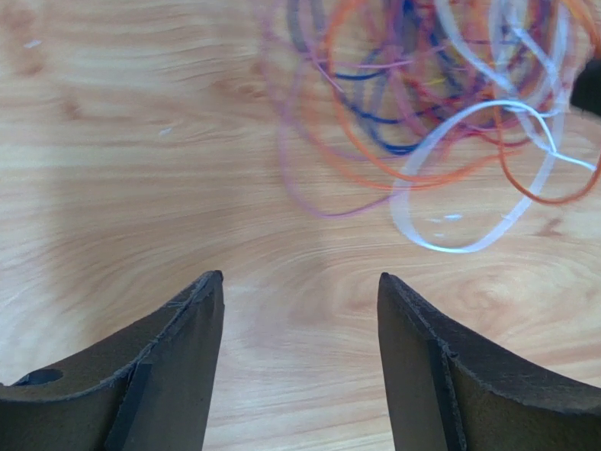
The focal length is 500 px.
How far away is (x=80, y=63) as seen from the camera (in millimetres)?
188

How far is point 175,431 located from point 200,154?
0.133m

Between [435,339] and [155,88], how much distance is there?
0.510 ft

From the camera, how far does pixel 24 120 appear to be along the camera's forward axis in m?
0.180

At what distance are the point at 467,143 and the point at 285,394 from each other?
161 mm

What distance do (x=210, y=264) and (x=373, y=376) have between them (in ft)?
0.317

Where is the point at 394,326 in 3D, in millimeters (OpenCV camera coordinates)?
(23, 25, 123)

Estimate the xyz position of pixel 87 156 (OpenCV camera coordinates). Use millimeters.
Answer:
(-81, -26, 188)

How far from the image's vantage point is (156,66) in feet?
0.657

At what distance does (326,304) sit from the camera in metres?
0.228

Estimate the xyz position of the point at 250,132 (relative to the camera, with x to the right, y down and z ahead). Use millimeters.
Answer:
(-22, -41, 216)

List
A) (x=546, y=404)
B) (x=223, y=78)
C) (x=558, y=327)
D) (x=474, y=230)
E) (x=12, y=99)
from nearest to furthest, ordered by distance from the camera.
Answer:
(x=546, y=404)
(x=12, y=99)
(x=223, y=78)
(x=474, y=230)
(x=558, y=327)

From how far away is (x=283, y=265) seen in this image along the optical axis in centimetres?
22.0

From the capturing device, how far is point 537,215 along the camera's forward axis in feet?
0.944

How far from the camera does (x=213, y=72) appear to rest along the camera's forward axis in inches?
8.27

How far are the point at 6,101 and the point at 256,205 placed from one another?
0.102m

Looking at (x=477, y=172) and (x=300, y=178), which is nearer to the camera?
(x=300, y=178)

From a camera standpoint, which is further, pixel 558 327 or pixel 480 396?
pixel 558 327

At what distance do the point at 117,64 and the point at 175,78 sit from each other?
0.023 meters

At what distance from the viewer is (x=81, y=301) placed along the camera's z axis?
18.6 centimetres

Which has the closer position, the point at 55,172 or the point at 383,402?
the point at 55,172

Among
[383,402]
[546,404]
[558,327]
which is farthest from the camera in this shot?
[558,327]

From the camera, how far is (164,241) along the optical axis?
0.199 metres
